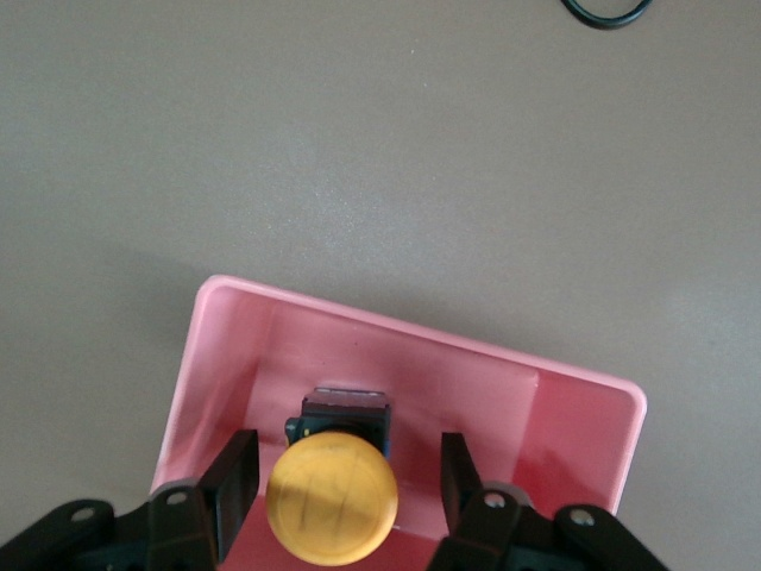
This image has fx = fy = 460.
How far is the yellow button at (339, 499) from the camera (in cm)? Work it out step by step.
True size ≈ 3.8 cm
Opposite edges: (266, 499), (397, 499)
Size in pixels = 397 - 266 = 131 px
Depth = focal length × true size / size in pixels = 460 × 3.8 / 131 = 13.3 cm
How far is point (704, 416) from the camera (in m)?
0.21
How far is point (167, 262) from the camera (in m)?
0.21
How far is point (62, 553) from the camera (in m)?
0.09
